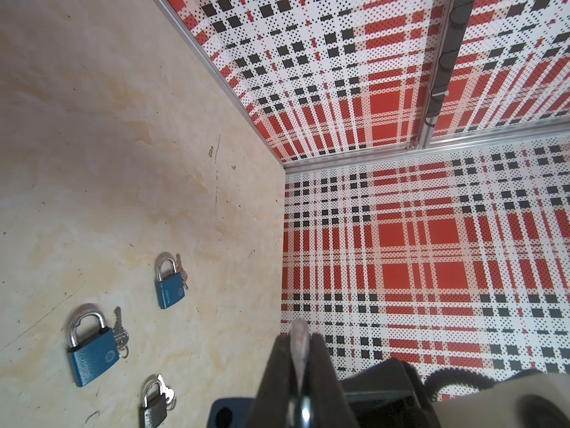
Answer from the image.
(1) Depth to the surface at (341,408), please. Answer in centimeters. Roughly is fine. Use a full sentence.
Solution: The surface at (341,408) has a depth from the camera of 6 centimetres.
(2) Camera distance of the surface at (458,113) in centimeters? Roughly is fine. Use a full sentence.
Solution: The distance from the camera to the surface at (458,113) is 61 centimetres.
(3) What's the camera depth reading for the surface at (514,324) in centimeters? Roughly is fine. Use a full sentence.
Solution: By my estimate, the surface at (514,324) is 56 centimetres from the camera.
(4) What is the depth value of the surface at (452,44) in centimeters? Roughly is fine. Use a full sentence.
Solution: Seen from the camera, the surface at (452,44) lies at a depth of 41 centimetres.
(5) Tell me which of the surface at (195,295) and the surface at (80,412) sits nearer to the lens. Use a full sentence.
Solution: Between the surface at (195,295) and the surface at (80,412), the one more in the foreground is the surface at (80,412).
